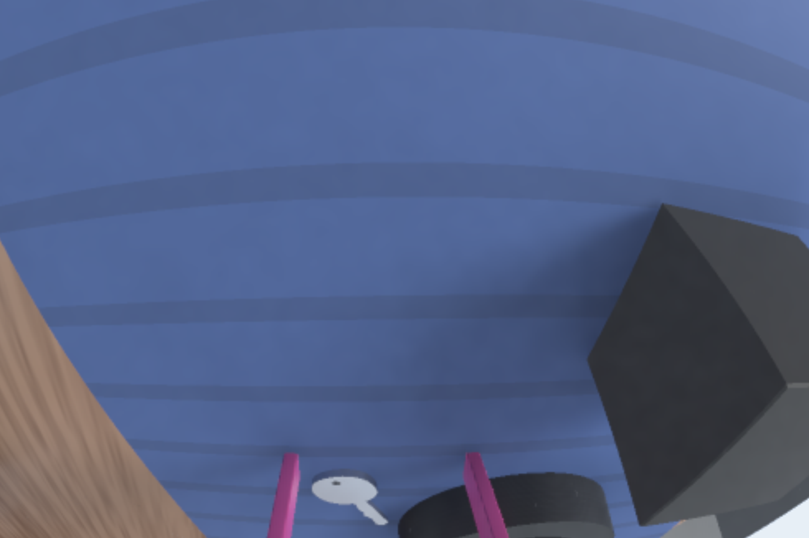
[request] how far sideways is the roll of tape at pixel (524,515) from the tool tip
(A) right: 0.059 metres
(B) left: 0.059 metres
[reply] A
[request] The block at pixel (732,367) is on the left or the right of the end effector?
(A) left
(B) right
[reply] B
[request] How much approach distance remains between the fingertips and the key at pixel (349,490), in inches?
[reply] 0.4 inches
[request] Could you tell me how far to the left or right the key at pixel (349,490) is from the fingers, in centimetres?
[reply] left: 1.3 centimetres
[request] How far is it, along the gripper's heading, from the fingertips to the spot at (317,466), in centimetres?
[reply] 0.7 centimetres
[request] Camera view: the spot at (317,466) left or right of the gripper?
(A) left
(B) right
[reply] A
